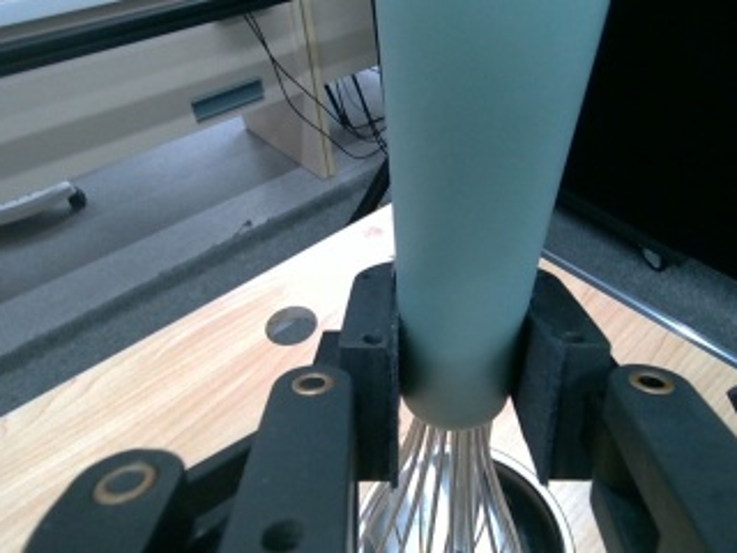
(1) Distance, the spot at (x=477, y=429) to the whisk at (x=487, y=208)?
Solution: Around 51 mm.
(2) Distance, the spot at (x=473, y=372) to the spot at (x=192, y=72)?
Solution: Around 1391 mm.
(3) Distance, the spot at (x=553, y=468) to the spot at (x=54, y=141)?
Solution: Around 1387 mm.
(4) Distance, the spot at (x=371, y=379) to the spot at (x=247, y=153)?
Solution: Around 1922 mm.
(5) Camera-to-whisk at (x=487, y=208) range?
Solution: Around 66 mm.
